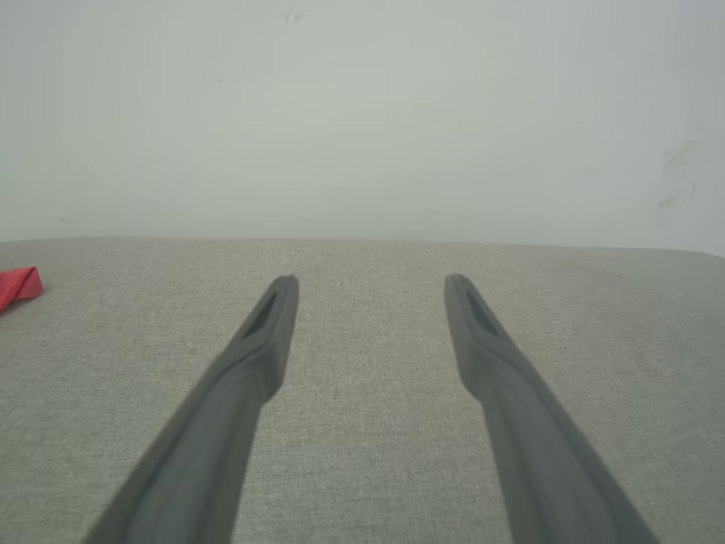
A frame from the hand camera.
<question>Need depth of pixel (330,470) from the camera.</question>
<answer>approx. 0.202 meters</answer>
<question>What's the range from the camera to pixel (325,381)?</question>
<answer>approx. 0.252 meters</answer>
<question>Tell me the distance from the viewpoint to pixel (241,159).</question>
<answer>approx. 0.578 meters</answer>
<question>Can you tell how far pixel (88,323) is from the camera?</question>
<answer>approx. 0.290 meters</answer>
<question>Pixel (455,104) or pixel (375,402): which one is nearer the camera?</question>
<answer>pixel (375,402)</answer>
